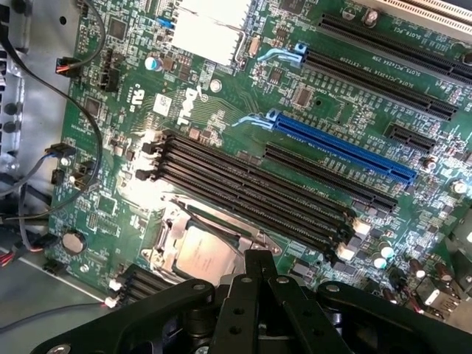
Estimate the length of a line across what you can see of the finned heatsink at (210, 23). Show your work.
True size ≈ 4.0 cm
Opposite edges: (177, 13), (238, 33)
Size in the image = √((238 - 177)² + (33 - 13)²) = 64 px
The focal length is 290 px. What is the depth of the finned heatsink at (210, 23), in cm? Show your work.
Distance from the camera = focal length · true size / size in the image = 290 · 4.0 / 64 = 18.1 cm
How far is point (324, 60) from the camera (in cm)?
16.3
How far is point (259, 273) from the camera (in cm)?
11.8
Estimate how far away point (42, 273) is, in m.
0.266
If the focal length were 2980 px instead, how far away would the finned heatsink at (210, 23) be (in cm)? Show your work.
Distance from the camera = focal length · true size / size in the image = 2980 · 4.0 / 64 = 186.2 cm
